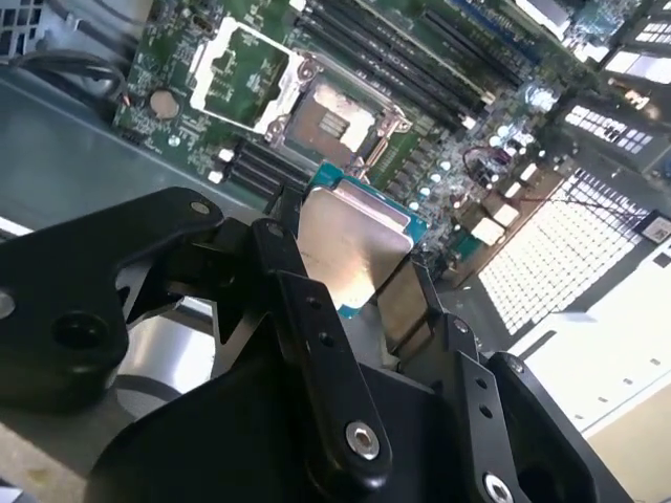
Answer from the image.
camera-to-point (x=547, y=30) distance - 22 cm.
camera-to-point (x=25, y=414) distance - 5 cm.
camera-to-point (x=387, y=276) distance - 15 cm.
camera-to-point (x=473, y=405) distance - 8 cm.
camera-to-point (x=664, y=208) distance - 22 cm.
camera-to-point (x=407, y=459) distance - 7 cm.
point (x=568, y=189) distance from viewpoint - 30 cm.
